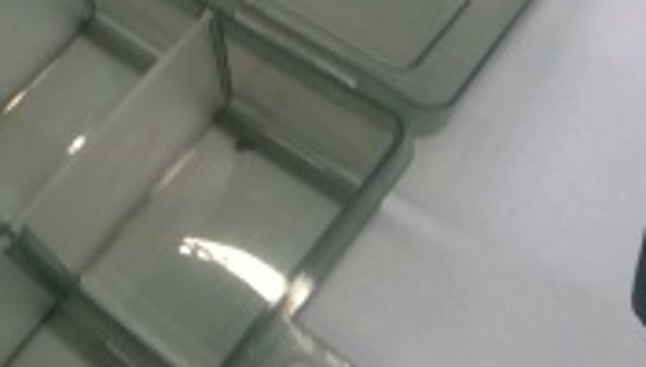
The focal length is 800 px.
**Question:** The point at (207, 45) is how far from the camera in mm? Return JSON.
**Answer:** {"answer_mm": 175}

**Question:** Say the depth of the point at (515, 126). (in mm) Return JSON.
**Answer:** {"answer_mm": 207}

**Question:** The point at (449, 288) is how far from the camera in mm? Return JSON.
**Answer:** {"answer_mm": 191}

**Question:** Estimate the distance that separates the point at (207, 45) and the point at (530, 229). (in mm) Return JSON.
**Answer:** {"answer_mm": 85}

**Question:** What is the depth value of the point at (570, 119) in mm? Return JSON.
**Answer:** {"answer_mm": 208}

**Question:** Depth reading at the point at (482, 9) in mm? Return JSON.
**Answer:** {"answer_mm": 218}

**Question:** Say the depth of the point at (434, 155). (in mm) Return JSON.
**Answer:** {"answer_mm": 204}

**Question:** distance camera the point at (530, 229)
(in mm) Return JSON.
**Answer:** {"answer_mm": 197}

